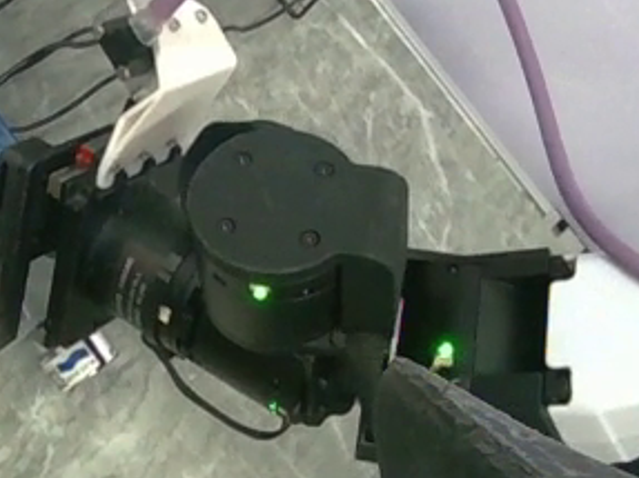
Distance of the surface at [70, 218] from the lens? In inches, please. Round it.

Looks like 15 inches.

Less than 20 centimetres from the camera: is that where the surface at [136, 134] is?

no

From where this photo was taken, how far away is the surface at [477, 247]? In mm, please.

Close to 716 millimetres.

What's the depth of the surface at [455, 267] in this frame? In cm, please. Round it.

38 centimetres, roughly.

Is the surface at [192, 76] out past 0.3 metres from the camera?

yes

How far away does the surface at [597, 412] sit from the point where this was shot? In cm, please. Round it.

34 centimetres.

